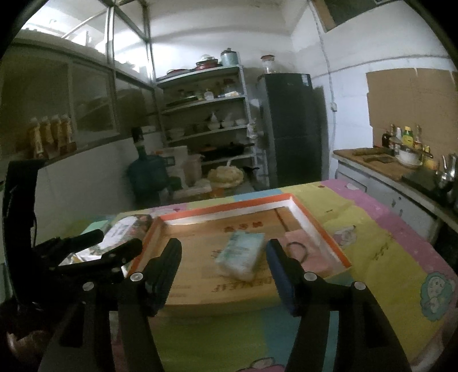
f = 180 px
Measured from the camera, the tissue pack is 22.3 cm away.
In reality, the tissue pack is 5.1 cm wide.
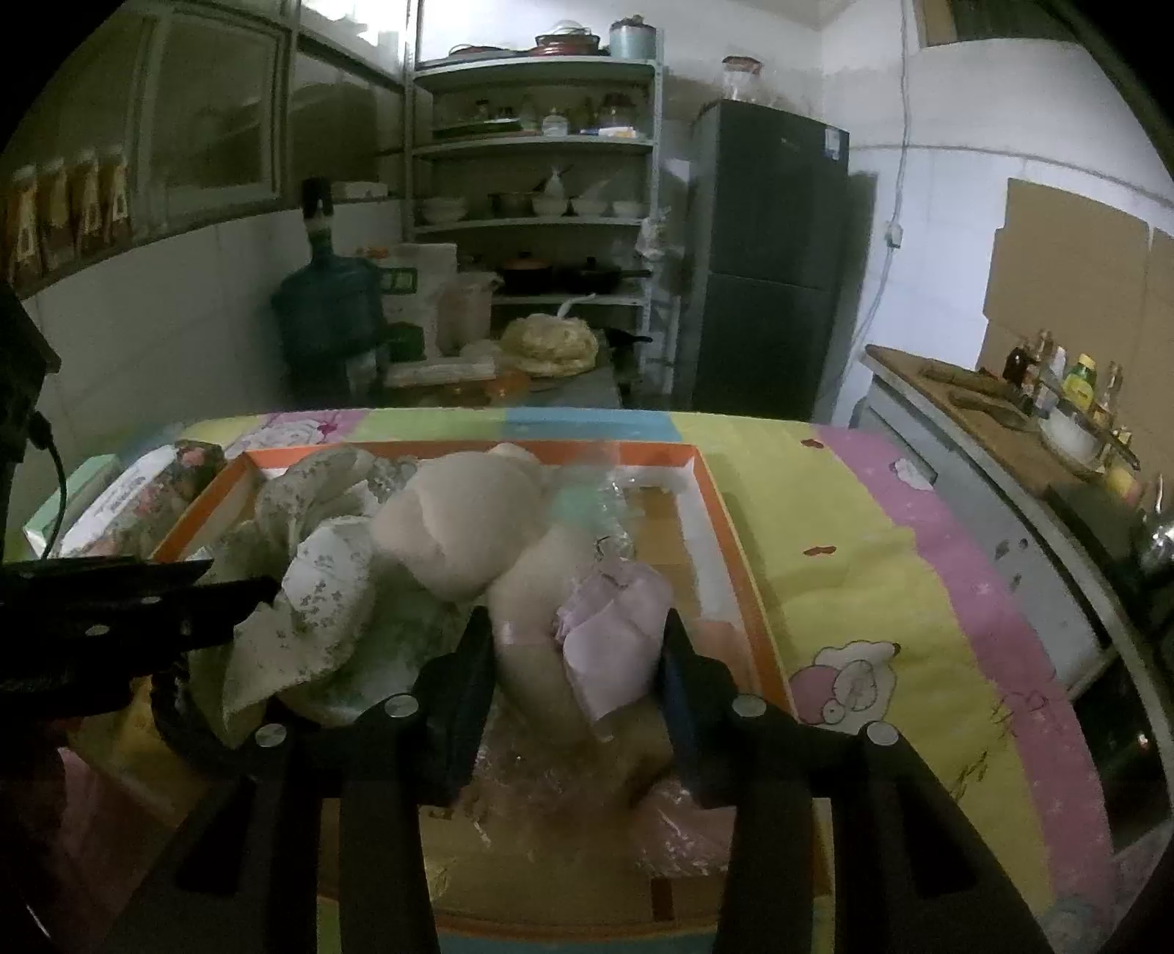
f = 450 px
Measured from the camera, the colourful tablecloth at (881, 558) is 21.4 cm away.
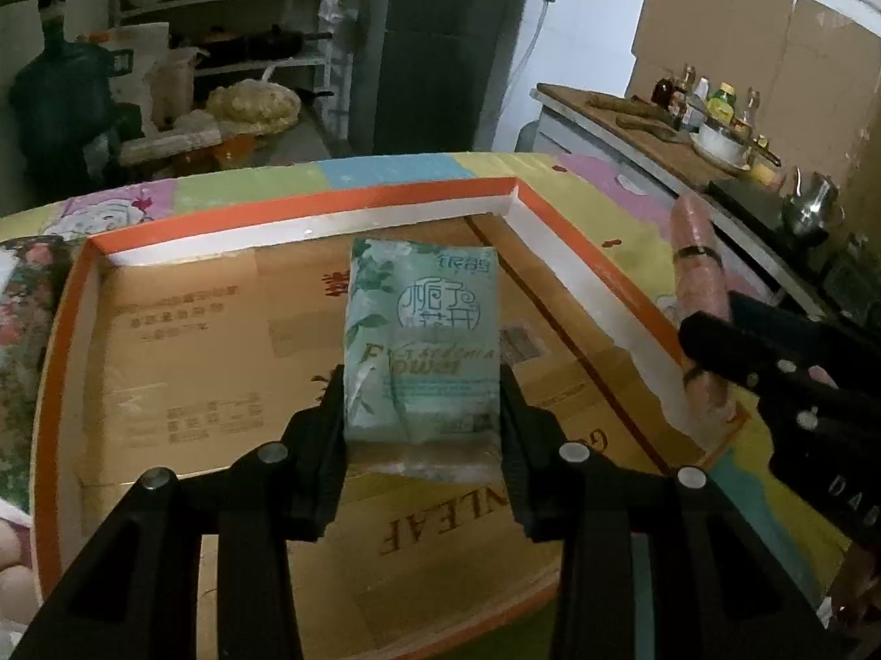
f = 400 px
Measured from the camera, the green tissue pack is 10.4 cm away.
